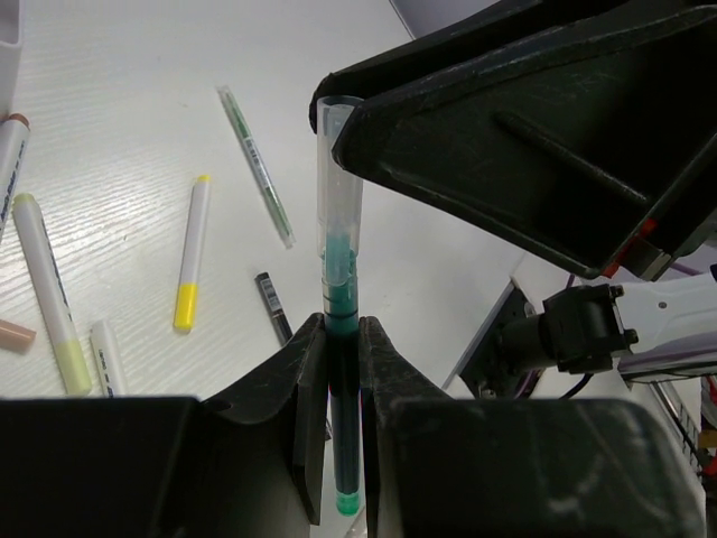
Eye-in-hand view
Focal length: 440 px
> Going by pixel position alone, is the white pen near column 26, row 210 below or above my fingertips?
above
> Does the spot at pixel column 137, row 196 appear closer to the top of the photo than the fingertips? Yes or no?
yes
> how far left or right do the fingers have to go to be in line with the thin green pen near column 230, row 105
left 10.9 cm
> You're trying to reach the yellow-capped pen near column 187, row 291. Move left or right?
left
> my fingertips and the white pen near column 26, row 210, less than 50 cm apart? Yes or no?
yes
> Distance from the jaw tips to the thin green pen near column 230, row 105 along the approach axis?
around 27.9 cm
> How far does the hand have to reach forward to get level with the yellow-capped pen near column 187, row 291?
around 10.2 cm
